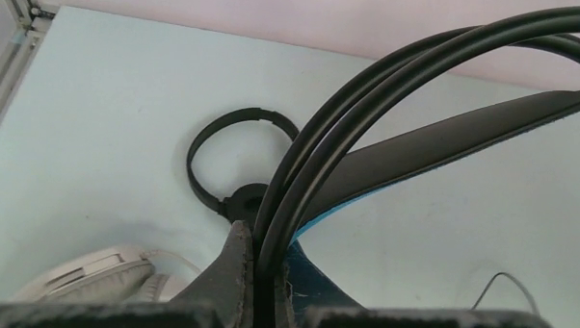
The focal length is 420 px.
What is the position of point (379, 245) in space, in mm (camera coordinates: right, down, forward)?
(112, 104, 523)

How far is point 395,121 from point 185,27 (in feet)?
1.178

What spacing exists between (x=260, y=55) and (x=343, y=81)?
0.445 ft

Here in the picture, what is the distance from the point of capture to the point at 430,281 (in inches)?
20.12

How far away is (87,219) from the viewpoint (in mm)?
473

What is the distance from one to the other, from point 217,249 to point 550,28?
425mm

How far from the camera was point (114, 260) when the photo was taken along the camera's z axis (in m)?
0.369

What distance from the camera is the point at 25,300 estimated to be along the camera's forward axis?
34.2 cm

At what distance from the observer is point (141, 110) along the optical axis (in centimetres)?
56.4

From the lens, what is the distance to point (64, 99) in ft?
1.811

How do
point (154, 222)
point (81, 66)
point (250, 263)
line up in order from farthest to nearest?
point (81, 66), point (154, 222), point (250, 263)

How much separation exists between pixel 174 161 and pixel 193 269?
0.534 feet

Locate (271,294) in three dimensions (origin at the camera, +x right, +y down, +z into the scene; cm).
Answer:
(-0.5, 3.2, 9.9)

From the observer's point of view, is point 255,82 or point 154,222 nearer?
point 154,222

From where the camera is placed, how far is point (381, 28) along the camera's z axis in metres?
0.646

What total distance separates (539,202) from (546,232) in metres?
0.046

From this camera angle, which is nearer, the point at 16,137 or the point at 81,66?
the point at 16,137

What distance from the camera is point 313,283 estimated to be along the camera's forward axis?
0.091m

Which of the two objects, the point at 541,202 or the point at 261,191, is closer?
the point at 261,191

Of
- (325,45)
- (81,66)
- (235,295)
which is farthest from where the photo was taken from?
(325,45)

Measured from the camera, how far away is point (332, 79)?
2.147 ft

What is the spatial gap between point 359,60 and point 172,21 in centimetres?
30.5

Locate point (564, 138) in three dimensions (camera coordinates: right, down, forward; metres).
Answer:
(0.436, -0.039, 0.676)
